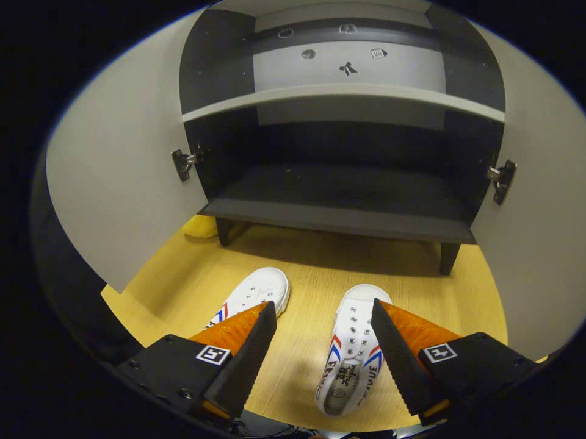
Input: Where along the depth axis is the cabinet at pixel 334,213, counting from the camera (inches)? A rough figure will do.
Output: 10 inches
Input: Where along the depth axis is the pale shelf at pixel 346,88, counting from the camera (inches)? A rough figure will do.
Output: 6 inches
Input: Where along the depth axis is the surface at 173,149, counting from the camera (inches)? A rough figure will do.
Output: 10 inches
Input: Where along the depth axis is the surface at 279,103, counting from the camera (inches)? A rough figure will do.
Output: 14 inches
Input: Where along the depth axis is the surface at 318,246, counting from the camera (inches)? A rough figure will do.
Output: 14 inches
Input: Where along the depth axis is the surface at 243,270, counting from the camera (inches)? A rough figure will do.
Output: 13 inches
